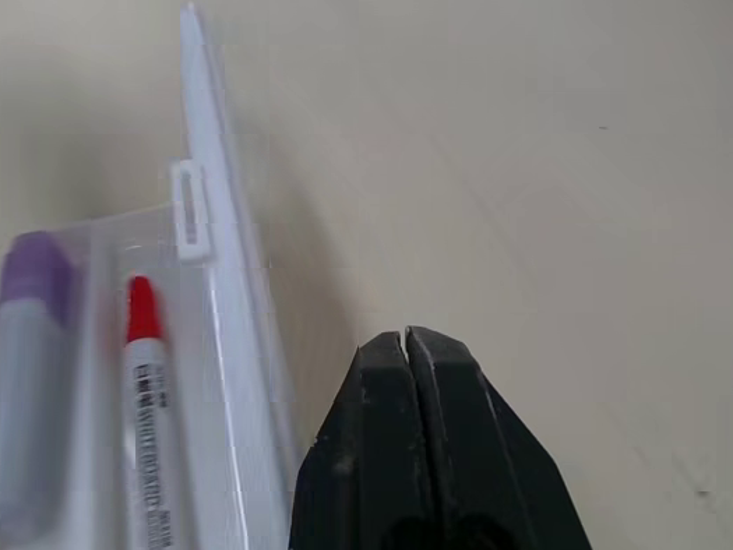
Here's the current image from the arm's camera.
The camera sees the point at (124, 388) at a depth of 20.0cm.
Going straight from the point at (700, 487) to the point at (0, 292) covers 26.4cm.
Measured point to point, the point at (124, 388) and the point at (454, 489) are 17.2cm apart.
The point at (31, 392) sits 18.7cm from the camera.
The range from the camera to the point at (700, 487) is 18.9cm.
